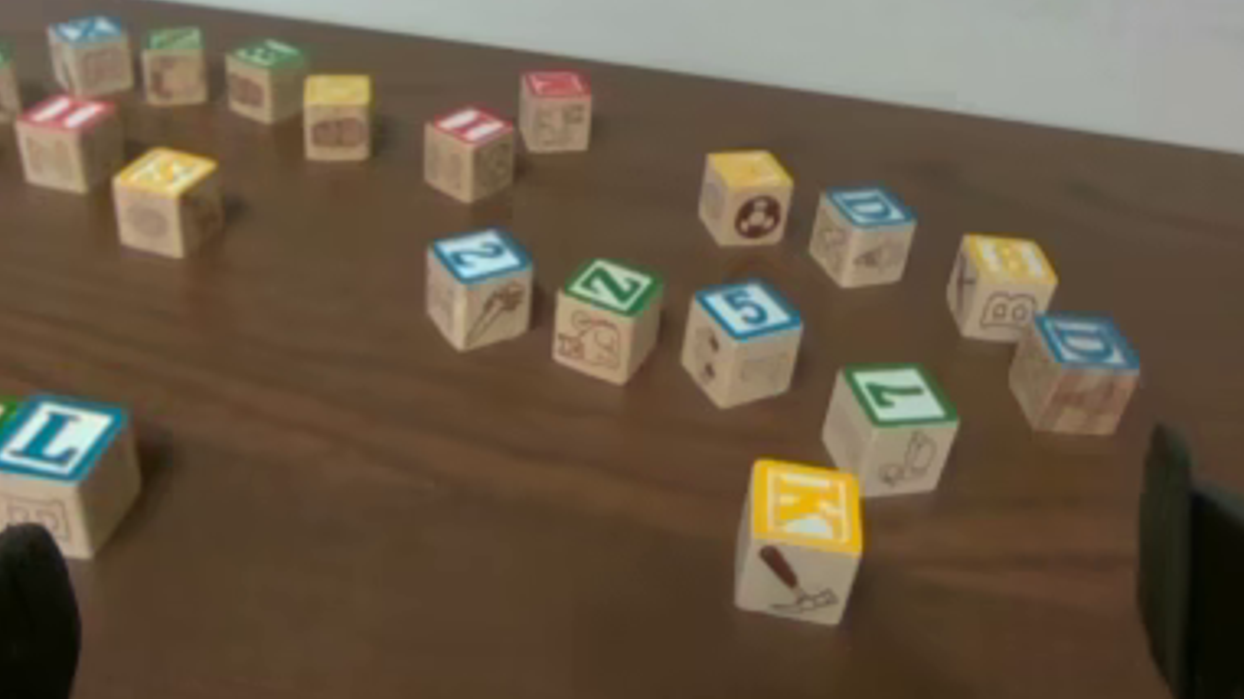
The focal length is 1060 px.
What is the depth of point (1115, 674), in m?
0.29
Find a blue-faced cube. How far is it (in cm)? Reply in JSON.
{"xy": [1072, 364], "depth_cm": 36.2}
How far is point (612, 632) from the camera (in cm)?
29.0
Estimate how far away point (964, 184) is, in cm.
53.3
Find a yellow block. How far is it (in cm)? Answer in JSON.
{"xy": [804, 498], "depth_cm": 29.9}
